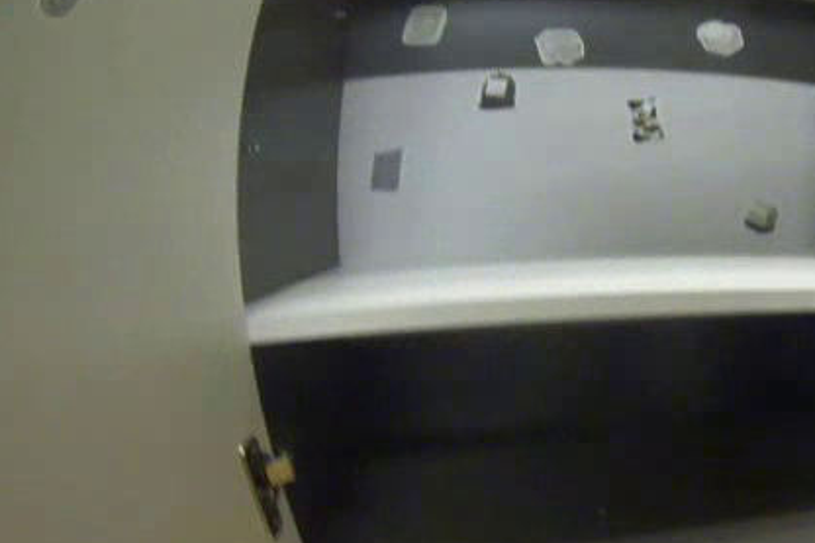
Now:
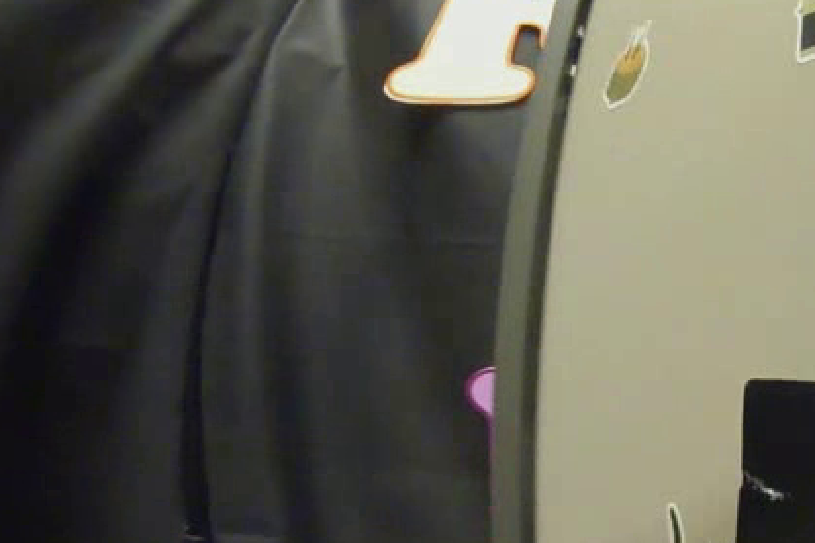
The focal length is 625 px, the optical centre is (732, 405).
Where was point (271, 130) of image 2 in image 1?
out of view
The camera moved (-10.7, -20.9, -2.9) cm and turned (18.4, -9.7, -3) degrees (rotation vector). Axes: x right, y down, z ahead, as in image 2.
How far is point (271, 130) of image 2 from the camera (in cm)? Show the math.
Same point in image 1: out of view, so can't triangulate
Depth ≈ 48.4 cm
